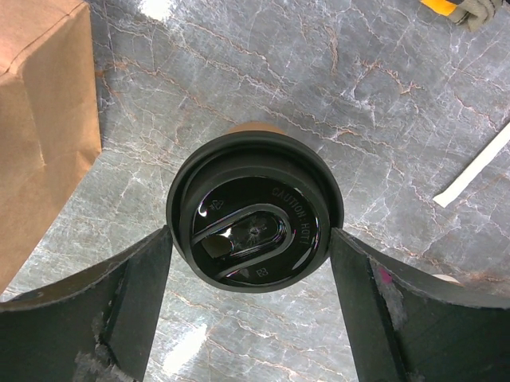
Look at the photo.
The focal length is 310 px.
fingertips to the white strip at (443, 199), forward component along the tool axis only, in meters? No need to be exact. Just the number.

0.08

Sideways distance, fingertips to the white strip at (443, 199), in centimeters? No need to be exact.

right 16

